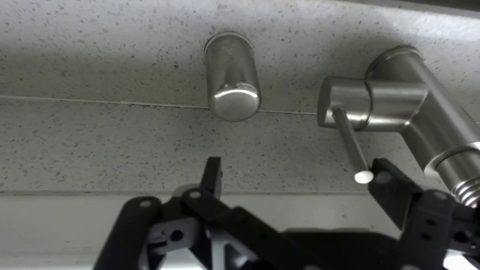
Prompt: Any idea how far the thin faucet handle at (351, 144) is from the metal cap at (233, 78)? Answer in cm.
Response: Approx. 9.7 centimeters.

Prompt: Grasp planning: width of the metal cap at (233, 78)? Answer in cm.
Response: Approx. 4.1 centimeters.

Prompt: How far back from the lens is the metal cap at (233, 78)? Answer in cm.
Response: Approx. 20.7 centimeters.

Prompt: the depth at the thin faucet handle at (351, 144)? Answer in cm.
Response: Approx. 18.8 centimeters.

